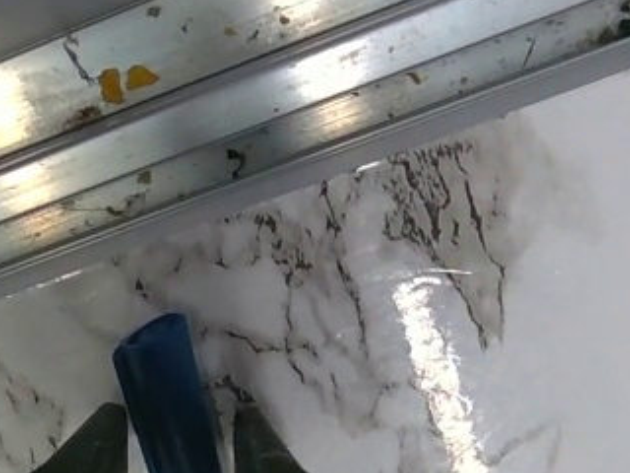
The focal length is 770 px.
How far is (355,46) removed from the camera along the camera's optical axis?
15.7 cm

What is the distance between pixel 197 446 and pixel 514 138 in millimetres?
79

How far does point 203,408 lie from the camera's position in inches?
5.44

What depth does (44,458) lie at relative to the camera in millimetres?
149

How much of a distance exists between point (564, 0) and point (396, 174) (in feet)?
0.163

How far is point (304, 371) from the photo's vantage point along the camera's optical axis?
150mm

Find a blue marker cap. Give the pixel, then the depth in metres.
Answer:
[162, 369], 0.131 metres

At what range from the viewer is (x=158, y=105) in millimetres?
160

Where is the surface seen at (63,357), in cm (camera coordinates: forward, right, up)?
(14.4, -4.9, -2.3)

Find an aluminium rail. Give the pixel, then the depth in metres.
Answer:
[229, 89], 0.157 metres

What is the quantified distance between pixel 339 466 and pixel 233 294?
4.3cm

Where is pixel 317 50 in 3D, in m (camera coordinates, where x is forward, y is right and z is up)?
(0.158, 0.000, 0.036)

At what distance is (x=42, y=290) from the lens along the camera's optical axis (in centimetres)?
14.0

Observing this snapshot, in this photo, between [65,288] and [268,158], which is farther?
[268,158]

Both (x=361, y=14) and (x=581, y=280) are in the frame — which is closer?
(x=581, y=280)

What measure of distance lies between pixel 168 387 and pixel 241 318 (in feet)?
0.069

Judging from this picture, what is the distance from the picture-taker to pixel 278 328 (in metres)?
0.147

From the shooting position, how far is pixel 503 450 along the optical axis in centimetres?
16.0
